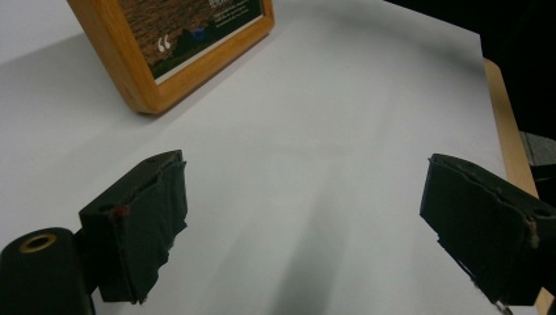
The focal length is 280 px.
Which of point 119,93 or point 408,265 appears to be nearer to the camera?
point 408,265

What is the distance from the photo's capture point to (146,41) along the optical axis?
0.16 m

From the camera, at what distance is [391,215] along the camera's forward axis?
0.16 m

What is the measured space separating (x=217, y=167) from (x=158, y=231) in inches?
3.47

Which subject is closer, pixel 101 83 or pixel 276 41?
pixel 101 83

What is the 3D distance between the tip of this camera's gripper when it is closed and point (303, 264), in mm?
49

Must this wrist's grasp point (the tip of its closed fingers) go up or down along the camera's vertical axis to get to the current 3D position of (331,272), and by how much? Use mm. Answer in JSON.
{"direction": "down", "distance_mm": 48}

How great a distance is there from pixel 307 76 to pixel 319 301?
7.02 inches

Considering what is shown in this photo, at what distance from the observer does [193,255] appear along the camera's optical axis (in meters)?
0.13

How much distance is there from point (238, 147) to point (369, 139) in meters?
0.10

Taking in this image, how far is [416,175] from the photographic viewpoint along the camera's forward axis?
188mm

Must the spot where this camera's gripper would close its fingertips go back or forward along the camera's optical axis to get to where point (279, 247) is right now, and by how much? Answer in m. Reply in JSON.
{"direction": "forward", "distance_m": 0.025}

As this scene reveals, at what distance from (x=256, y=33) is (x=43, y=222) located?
0.676 ft

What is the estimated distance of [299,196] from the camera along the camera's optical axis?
0.16m

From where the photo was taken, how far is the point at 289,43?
277 mm

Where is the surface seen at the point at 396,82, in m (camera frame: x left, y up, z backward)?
(-0.114, 0.071, -0.268)

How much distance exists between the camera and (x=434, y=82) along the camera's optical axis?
0.28m

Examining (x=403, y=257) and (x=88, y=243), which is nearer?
(x=88, y=243)

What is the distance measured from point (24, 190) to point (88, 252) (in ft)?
0.35

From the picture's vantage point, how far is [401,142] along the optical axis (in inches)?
8.21

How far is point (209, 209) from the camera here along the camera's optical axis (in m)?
0.14

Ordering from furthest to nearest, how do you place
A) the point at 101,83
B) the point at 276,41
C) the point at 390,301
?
the point at 276,41, the point at 101,83, the point at 390,301

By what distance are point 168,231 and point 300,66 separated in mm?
207

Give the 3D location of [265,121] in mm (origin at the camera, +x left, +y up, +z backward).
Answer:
(8, 25, -197)

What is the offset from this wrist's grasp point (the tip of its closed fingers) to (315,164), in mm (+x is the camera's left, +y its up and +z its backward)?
(-14, 2, -66)

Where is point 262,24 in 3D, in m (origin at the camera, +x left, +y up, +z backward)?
(0.013, 0.121, -0.259)

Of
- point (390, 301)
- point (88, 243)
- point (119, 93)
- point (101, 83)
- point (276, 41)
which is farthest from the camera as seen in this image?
point (276, 41)
